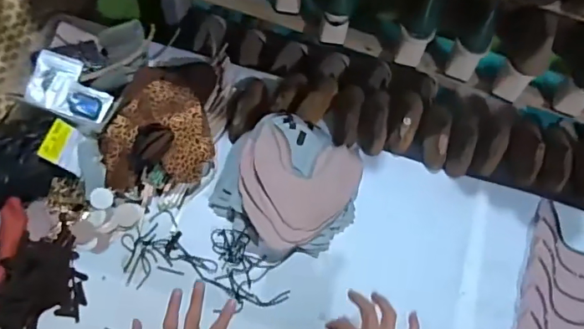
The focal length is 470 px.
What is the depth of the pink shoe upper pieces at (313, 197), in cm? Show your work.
Endpoints: (282, 118), (282, 254)
Actual size ≈ 22.6 cm
Apparent size = 254 − 118 = 136 px
Distance = focal length × actual size / apparent size = 470 × 22.6 / 136 = 78.1 cm
